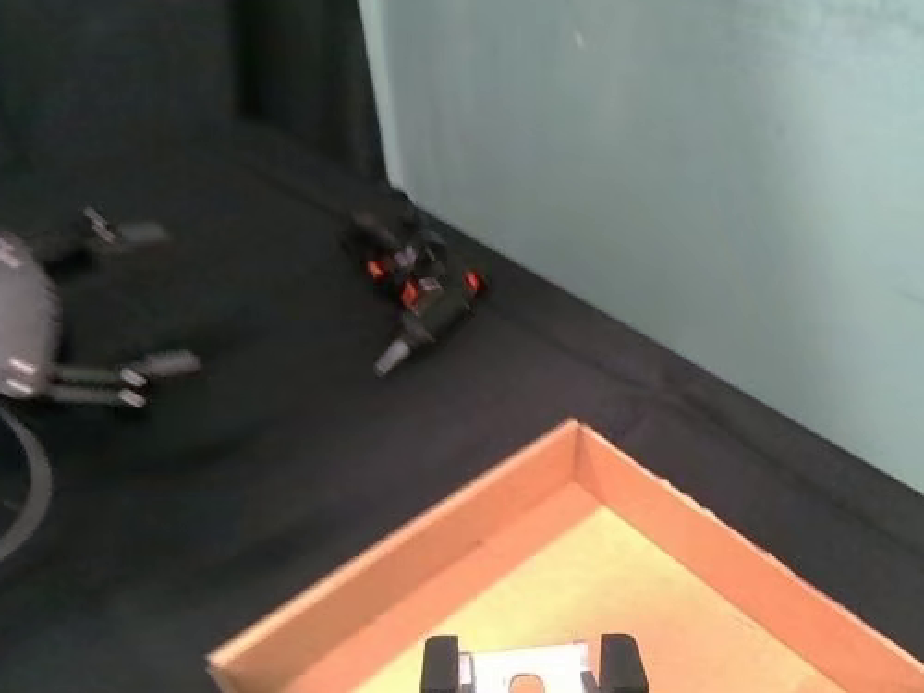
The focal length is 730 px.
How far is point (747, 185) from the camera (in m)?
0.657
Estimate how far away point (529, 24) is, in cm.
76.0
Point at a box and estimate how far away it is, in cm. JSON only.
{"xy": [564, 546], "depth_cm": 36.0}
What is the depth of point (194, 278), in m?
0.532
